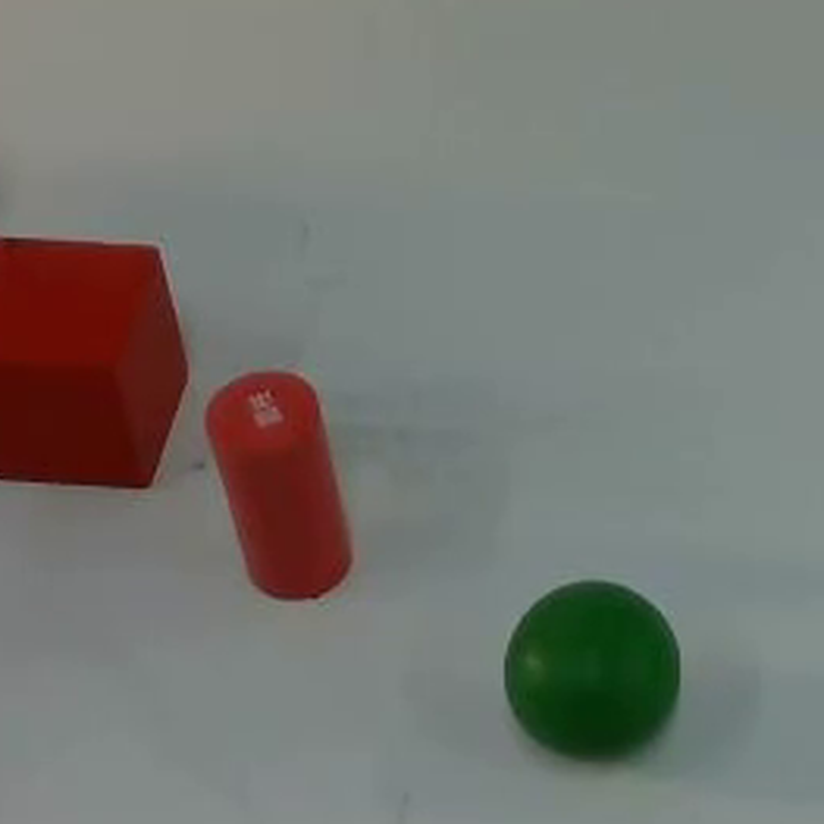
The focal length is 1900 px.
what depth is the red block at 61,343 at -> 19.7 inches
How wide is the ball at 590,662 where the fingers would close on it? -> 1.6 inches
